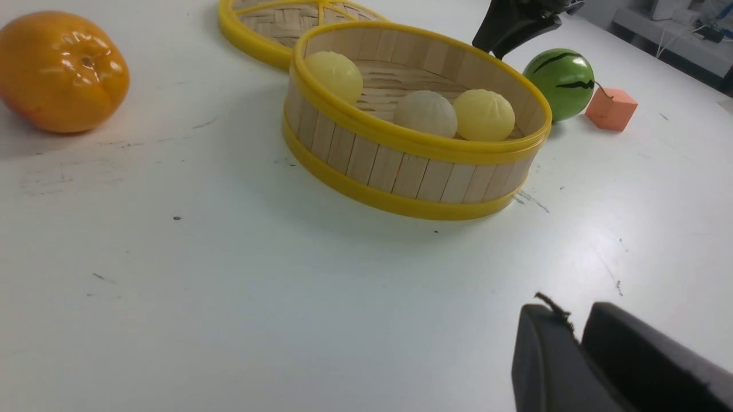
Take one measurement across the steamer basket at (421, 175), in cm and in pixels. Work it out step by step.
Actual span: about 19.6 cm
Edges: (290, 83), (532, 160)
Apparent span = sqrt((532 - 290)^2 + (160 - 83)^2) = 254 px
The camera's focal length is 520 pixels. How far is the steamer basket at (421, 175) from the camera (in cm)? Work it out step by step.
Depth = focal length * actual span / apparent span = 520 * 19.6 / 254 = 40.1 cm
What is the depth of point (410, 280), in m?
0.335
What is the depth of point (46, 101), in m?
0.327
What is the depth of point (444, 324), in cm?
31.4
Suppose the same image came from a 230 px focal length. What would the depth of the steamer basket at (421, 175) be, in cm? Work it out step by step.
Depth = focal length * actual span / apparent span = 230 * 19.6 / 254 = 17.7 cm
